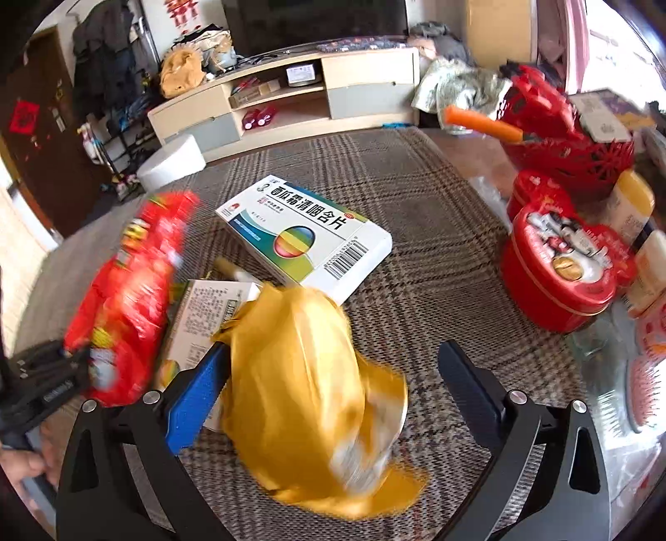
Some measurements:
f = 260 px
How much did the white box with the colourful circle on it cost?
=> Can't tell from the photo
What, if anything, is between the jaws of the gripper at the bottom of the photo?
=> A crumpled golden-yellow wrapper is between the gripper's jaws.
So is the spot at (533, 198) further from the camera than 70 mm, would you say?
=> Yes.
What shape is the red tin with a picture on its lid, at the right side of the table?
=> Round
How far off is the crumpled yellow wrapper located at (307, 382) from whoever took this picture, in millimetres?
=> About 81 mm.
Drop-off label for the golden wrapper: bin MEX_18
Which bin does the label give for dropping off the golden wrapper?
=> Bin MEX_18
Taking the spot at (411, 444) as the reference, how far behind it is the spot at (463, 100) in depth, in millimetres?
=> About 843 mm.
